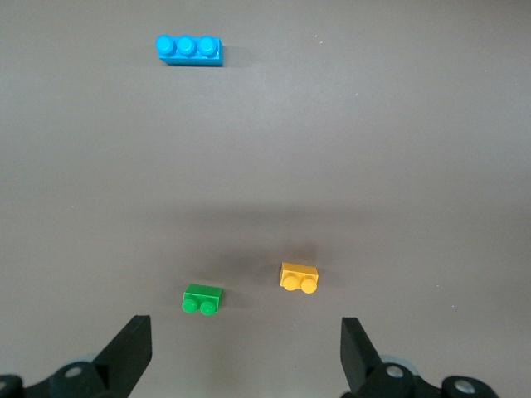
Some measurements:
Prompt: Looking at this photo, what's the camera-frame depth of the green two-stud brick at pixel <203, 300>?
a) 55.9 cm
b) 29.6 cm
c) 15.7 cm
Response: a

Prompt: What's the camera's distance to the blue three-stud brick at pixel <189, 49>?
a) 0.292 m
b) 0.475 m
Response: b

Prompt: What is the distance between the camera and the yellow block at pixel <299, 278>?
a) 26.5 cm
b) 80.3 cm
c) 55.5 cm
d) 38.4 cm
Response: c

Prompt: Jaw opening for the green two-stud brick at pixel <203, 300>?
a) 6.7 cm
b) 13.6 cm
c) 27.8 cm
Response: a

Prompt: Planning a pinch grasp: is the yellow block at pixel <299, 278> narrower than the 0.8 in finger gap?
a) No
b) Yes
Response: a

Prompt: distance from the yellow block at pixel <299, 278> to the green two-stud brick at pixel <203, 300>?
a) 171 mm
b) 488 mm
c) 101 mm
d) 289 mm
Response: a

